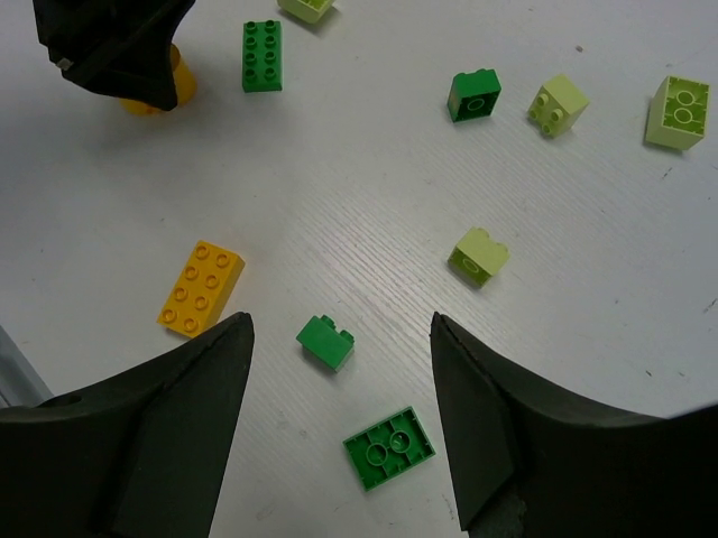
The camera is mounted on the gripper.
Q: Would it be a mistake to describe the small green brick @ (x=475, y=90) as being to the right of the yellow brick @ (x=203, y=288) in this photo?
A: no
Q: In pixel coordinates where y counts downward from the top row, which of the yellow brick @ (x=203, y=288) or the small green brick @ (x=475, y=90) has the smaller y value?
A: the small green brick
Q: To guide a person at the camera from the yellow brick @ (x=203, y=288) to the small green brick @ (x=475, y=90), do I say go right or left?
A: right
